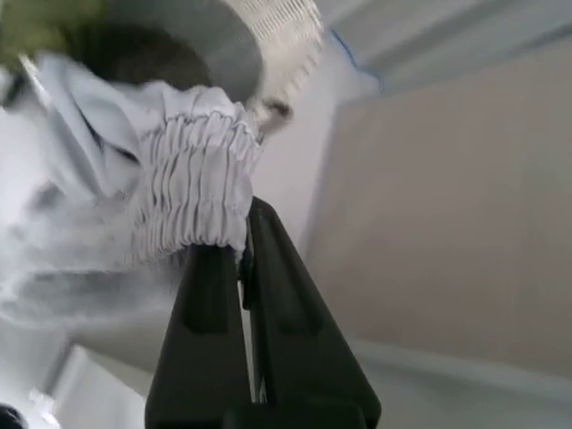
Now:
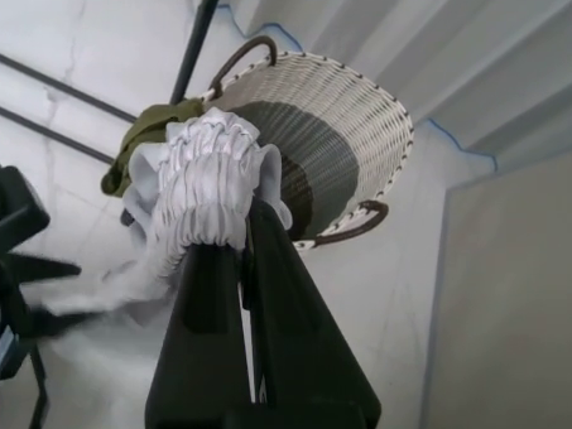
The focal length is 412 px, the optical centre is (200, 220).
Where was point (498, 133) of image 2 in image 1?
[389, 52]
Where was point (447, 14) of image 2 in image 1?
out of view
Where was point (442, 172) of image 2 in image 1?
[335, 85]
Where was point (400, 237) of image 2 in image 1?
[291, 146]
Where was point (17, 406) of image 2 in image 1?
out of view
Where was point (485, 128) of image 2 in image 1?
[379, 45]
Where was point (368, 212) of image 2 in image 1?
[270, 112]
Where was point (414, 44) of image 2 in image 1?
out of view
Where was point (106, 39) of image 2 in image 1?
out of view
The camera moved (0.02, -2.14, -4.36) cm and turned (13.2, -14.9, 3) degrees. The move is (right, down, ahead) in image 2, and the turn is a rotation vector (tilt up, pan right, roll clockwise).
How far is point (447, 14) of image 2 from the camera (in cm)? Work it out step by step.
In image 1: out of view, so can't triangulate
Depth ≈ 101.8 cm
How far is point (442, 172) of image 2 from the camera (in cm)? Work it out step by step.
In image 1: (335, 85)
Lens distortion: small
With the camera's turn undone = (335, 85) rotated by (-13.2, 14.9, -3) degrees = (451, 164)
Shift in x = 451 - 442 = 9 px, too small to triangulate
Depth ≈ 136.6 cm
